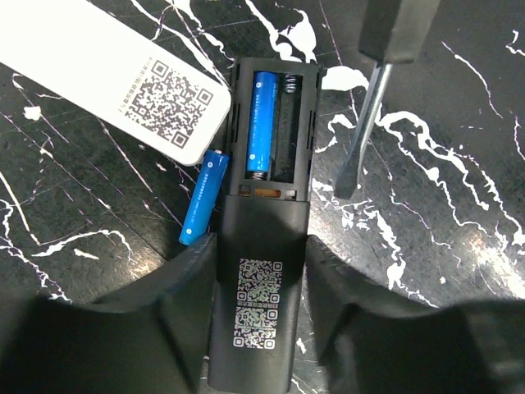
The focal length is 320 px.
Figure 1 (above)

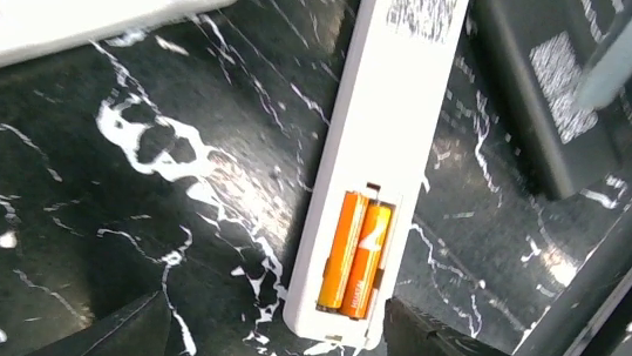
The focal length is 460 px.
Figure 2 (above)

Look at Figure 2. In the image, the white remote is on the right.
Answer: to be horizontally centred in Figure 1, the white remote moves right.
